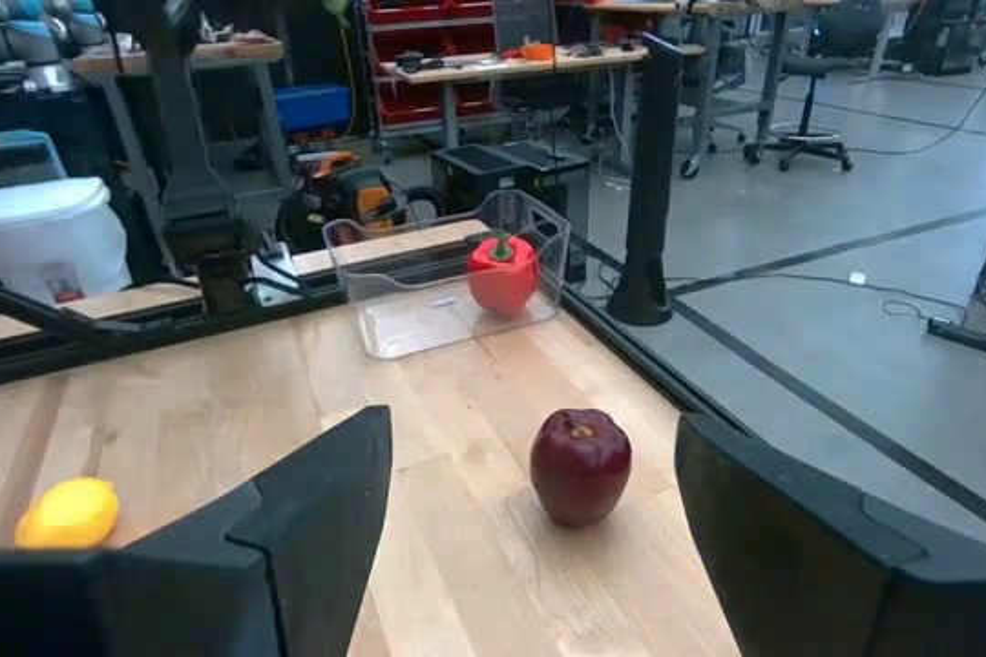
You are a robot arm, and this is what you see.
For the dark red apple to have a smaller x coordinate than the yellow lemon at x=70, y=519, which way must the x-axis increase across the image: right or left?
Left
After mirroring the image left-to-right, would the dark red apple sit to the left or right of the yellow lemon?
Left
